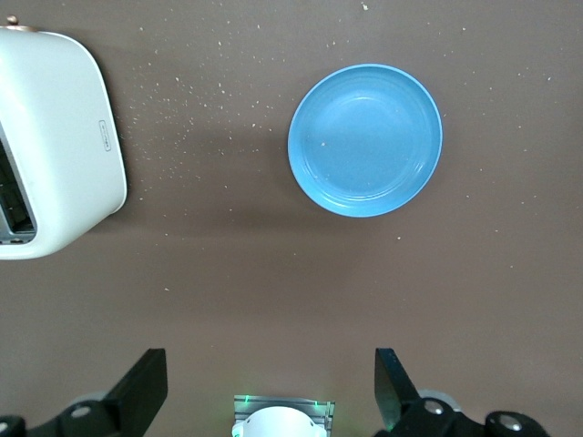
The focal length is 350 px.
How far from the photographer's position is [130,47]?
1.422ft

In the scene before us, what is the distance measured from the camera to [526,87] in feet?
1.466

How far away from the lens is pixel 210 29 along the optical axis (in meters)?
0.425

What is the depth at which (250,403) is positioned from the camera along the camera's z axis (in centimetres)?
68.6

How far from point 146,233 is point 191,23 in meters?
0.300

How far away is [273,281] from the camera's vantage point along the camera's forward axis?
570 mm

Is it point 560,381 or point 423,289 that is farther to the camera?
point 560,381

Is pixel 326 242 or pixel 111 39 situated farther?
pixel 326 242

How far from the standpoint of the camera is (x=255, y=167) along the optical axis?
49.4cm

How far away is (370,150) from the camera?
0.473 m

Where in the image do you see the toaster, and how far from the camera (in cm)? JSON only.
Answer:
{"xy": [55, 147], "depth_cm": 34.6}

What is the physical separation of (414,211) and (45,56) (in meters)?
0.481

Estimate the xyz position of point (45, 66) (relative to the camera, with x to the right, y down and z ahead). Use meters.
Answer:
(-0.245, -0.153, 0.343)

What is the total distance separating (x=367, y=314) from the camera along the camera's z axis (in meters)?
0.594

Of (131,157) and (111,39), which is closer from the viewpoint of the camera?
(111,39)

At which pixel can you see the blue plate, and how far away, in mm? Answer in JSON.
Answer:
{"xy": [364, 138], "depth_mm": 468}

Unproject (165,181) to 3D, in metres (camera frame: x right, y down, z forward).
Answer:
(-0.185, -0.058, 0.504)

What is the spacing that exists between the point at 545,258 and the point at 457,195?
7.36 inches

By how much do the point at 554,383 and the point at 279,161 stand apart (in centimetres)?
65.5
